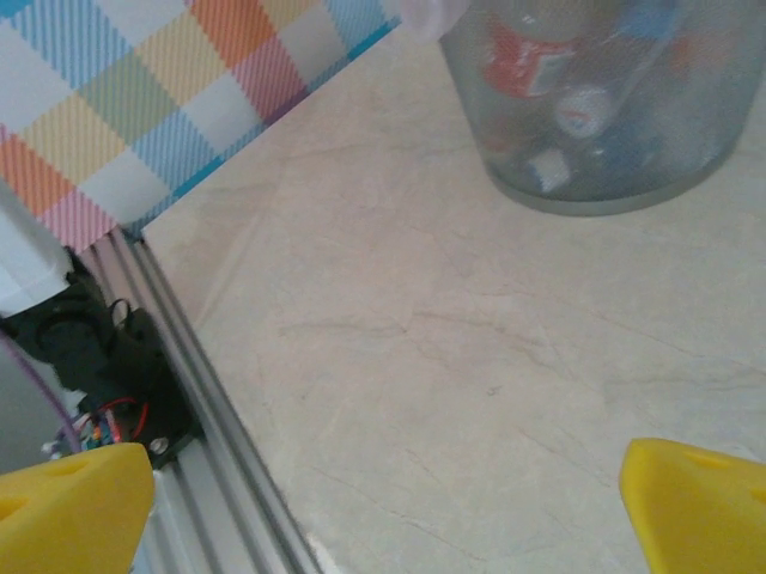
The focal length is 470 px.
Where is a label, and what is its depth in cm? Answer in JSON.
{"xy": [524, 66], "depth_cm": 29.2}
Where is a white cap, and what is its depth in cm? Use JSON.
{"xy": [429, 18], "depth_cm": 27.1}
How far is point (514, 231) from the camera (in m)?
0.399
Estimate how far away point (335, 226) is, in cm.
49.0
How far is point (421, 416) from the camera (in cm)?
33.5
